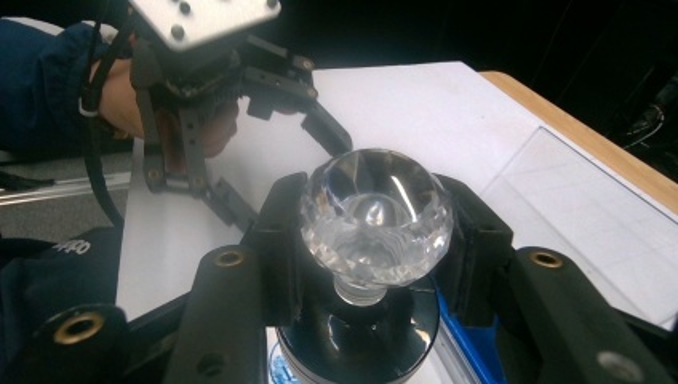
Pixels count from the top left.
The z-distance from the camera to the surface at <327, 290> is 9.2cm.
The z-distance from the camera to the surface at <614, 224> is 23.8cm.
The z-distance from the camera to the surface at <47, 175> is 118.7cm.
The z-distance from the camera to the surface at <450, 354> is 21.4cm.
The z-distance from the camera to the surface at <290, 90> is 22.4cm.
The z-distance from the camera to the surface at <170, 119> is 20.3cm.
From the lens, the surface at <304, 333> is about 9.3cm away.
